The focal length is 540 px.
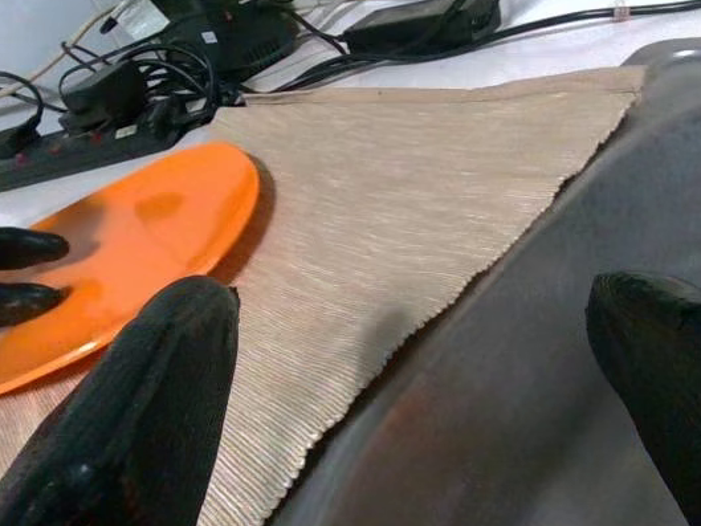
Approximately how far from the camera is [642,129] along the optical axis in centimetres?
24.5

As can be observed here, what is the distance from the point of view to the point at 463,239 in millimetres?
207

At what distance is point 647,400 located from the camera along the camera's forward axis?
0.269 feet

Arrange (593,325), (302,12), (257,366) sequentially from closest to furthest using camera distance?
1. (593,325)
2. (257,366)
3. (302,12)

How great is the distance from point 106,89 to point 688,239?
470 millimetres

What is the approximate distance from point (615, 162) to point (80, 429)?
0.245m

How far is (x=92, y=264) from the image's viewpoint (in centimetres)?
30.8

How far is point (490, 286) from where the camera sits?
8.14 inches

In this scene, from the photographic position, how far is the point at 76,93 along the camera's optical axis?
1.555 ft

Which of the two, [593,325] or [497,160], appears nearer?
[593,325]

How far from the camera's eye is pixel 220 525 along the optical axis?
149mm

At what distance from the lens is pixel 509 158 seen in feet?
0.803

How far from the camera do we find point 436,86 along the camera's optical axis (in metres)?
0.385

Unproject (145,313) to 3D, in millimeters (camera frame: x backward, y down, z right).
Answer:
(-82, 7, -31)

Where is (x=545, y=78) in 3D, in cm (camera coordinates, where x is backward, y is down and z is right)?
(-29.4, -10.4, 11.0)

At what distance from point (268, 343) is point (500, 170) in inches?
5.02

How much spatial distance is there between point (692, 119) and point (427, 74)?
20.8 cm

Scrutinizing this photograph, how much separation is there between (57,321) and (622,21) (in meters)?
0.382

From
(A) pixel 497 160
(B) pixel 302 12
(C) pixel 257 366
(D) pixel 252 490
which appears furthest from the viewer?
(B) pixel 302 12

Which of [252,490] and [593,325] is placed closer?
[593,325]

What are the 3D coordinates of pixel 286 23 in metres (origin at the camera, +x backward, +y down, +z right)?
(-0.602, -0.271, -0.072)

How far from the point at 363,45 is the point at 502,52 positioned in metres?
0.139

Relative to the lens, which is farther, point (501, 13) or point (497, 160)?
point (501, 13)
